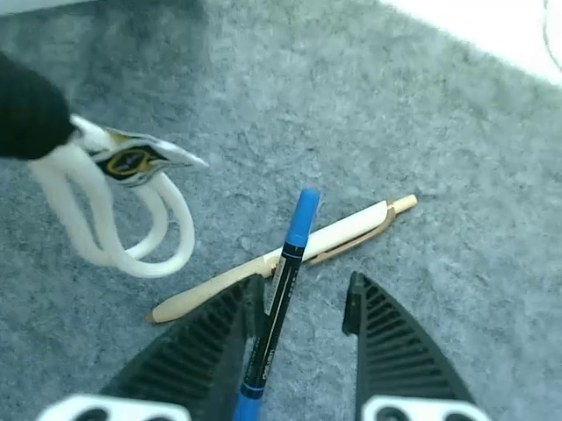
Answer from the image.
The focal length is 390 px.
Question: Guess how far the point at (463, 368) is from the lens. Use meters. No need to be exact. Just the number.
Answer: 0.19

Question: Checking: how far is the point at (145, 361) from my camera right now (meters)? No need to be exact. Just the number.
Answer: 0.09

Question: does the point at (212, 374) sit closer to the lens than the point at (466, 287) does
Write 1 for yes and 0 for no.
Answer: 1

Question: the depth at the point at (480, 309) (meters)? No need to be exact. Just the number.
Answer: 0.19

Question: Along the viewing direction, how far away is the point at (68, 382) (meters)? No need to be exact. Just the number.
Answer: 0.21

Question: How far does the camera sit from the point at (115, 337) (meters)? No need to be exact. Just the number.
Answer: 0.21

